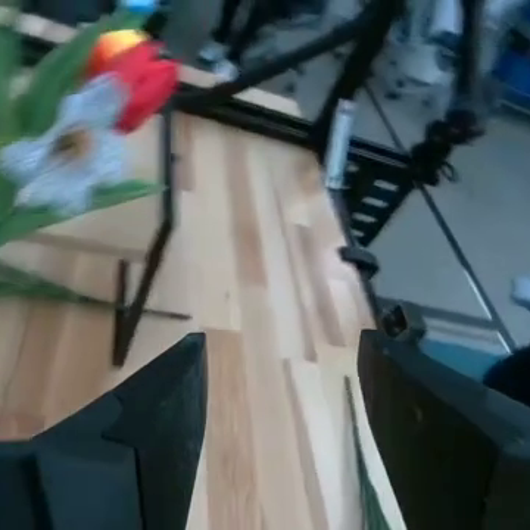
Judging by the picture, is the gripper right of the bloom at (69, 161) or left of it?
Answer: right
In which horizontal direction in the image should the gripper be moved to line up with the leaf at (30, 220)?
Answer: left
